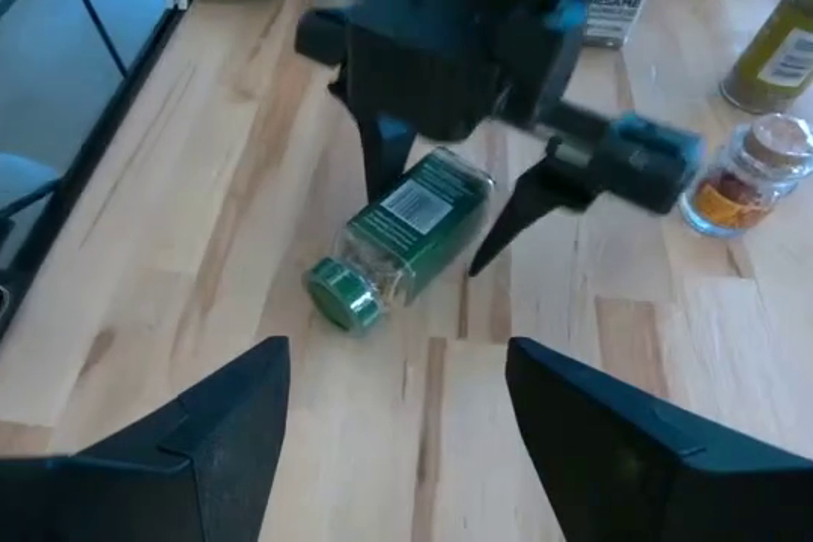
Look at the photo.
<question>The spice jar near (765,158), relative to the gripper: left side or right side?</question>
<answer>Right.</answer>
<question>up or down in the cam view to aim at the spice jar near (765,158)</question>
<answer>Up.</answer>
<question>How far does the hand need to go straight ahead to be even with the spice jar near (765,158)?</question>
<answer>About 15.0 centimetres.</answer>
